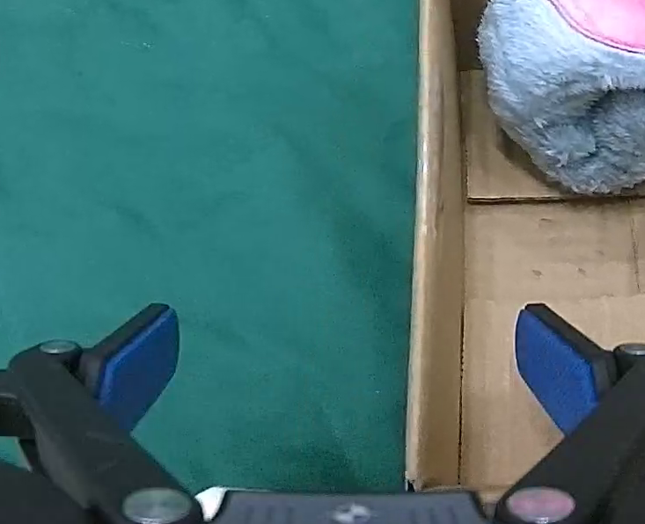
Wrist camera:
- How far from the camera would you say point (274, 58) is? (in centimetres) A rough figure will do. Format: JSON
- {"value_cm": 34}
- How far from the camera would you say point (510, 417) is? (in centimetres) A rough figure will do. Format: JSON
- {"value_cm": 23}
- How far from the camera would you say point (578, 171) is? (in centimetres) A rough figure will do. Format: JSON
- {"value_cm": 23}
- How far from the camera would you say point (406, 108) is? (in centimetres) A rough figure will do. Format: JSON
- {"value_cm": 31}
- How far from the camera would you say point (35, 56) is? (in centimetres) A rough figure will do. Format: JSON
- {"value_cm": 39}
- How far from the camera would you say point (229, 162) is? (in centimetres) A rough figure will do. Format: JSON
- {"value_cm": 32}
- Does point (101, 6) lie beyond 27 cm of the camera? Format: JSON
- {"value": true}
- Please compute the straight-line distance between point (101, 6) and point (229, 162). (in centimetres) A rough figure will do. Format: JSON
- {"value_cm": 17}
